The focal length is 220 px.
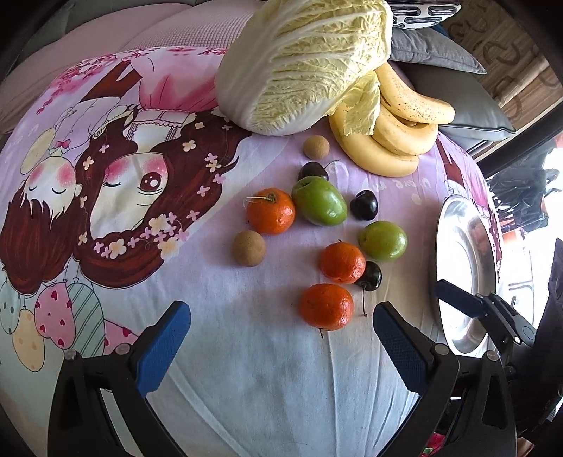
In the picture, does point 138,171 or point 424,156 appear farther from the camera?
point 424,156

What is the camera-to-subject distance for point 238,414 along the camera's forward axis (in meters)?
0.119

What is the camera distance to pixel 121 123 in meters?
0.151

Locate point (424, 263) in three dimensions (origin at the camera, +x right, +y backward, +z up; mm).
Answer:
(161, -203, -24)

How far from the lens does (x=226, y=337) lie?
0.138 m

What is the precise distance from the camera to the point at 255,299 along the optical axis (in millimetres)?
152

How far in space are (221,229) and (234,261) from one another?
0.087 feet

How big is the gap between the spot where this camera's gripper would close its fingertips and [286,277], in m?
0.032

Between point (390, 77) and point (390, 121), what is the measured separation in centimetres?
5.1

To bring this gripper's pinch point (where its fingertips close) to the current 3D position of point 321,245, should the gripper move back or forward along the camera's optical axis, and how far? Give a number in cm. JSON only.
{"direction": "forward", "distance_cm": 4.9}

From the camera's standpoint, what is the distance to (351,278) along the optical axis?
0.158 metres

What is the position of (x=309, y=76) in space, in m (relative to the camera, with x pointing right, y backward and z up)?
(0.018, -0.107, 0.105)

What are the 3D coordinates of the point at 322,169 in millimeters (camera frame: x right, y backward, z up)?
(37, -182, 64)

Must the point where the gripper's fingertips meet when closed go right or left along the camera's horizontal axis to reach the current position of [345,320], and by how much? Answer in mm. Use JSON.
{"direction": "right", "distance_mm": 45}

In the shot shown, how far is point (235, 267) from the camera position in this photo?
0.513ft

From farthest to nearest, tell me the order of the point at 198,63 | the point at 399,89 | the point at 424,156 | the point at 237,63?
the point at 424,156, the point at 198,63, the point at 399,89, the point at 237,63

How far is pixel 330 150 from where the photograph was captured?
0.209 meters

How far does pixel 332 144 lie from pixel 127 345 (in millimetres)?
239

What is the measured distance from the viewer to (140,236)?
14.2 cm

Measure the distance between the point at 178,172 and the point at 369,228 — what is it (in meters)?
0.174

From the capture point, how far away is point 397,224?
205mm

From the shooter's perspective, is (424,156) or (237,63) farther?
(424,156)

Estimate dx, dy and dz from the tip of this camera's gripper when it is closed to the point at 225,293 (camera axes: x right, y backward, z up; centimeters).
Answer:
(-3.9, -1.9, -0.3)

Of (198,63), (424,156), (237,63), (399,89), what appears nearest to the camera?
(237,63)

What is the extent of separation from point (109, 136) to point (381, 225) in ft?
0.909

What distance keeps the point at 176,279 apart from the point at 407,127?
26.8 centimetres

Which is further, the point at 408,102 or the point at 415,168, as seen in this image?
the point at 415,168
